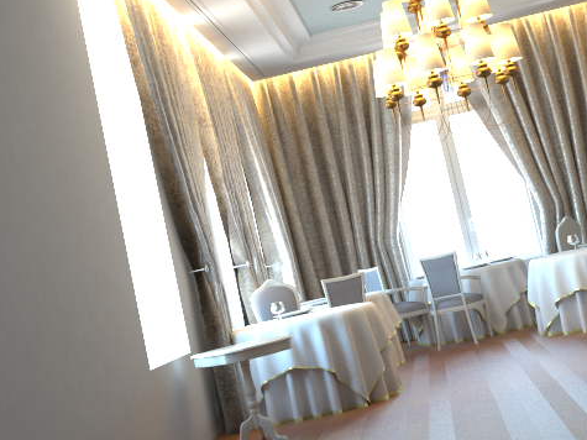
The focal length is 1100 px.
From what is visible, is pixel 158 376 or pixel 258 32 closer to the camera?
pixel 158 376

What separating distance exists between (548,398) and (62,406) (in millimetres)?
3629

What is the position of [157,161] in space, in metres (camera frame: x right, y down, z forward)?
(-1.20, -0.52, 9.59)

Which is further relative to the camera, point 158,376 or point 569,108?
point 569,108

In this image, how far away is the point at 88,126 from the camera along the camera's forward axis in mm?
7722

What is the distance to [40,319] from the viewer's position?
19.7 feet

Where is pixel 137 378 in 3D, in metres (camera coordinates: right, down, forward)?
(-1.08, 1.10, 7.64)

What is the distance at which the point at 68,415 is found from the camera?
20.2 ft

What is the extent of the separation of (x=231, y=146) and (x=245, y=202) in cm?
67

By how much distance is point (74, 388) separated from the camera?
6.34 m

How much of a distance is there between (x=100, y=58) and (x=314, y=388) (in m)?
3.42

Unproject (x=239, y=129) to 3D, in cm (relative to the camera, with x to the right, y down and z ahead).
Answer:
(-71, -118, 1416)

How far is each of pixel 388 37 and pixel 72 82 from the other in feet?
13.0

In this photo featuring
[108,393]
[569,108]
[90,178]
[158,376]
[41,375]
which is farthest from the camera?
[569,108]

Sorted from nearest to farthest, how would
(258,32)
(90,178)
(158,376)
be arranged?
(90,178) → (158,376) → (258,32)

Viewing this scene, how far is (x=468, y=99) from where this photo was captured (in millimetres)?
15564

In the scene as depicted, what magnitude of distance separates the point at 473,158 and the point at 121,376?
15838mm

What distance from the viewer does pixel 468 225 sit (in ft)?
52.0

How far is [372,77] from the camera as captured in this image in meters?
15.6

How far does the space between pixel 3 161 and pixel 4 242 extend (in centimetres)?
50

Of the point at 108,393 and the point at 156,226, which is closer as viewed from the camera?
the point at 108,393

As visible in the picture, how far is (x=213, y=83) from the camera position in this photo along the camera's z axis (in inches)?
490

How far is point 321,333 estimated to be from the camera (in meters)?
9.56
